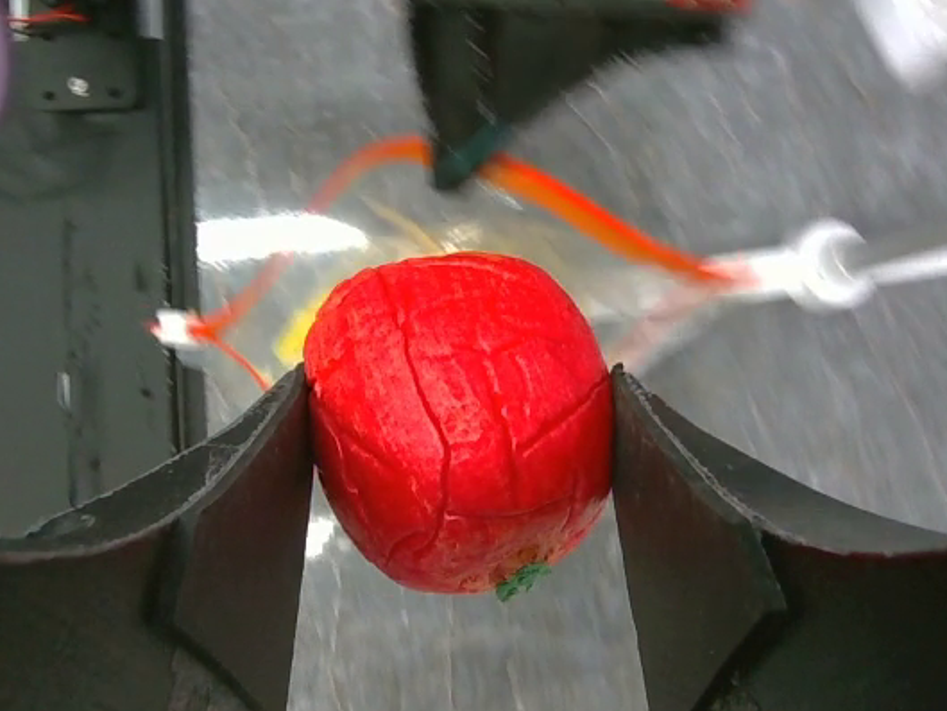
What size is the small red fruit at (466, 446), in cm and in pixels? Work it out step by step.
Physical span ≈ 6.7 cm
Edge pixels: (444, 254), (483, 592)
Span in the image = √((483 − 444)² + (592 − 254)²) = 340 px
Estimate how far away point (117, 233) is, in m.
0.445
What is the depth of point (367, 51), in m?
0.483
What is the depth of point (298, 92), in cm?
47.4
